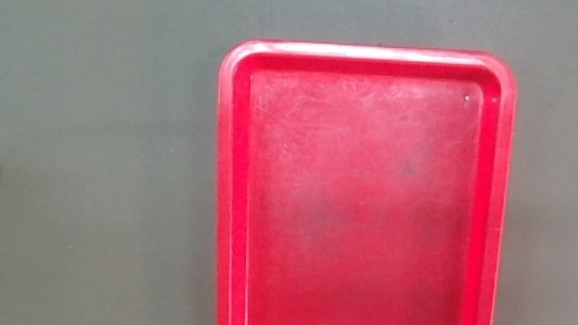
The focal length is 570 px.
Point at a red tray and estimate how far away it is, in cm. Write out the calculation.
Location: (366, 153)
Edge pixels: (219, 212), (501, 228)
Apparent size = sqrt((501 - 219)^2 + (228 - 212)^2) = 282 px
Physical size ≈ 26.2 cm
Distance from the camera = focal length * physical size / apparent size = 570 * 26.2 / 282 = 53.0 cm
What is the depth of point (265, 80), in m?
0.526
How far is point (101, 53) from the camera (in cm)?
52.7
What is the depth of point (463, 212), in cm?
54.5
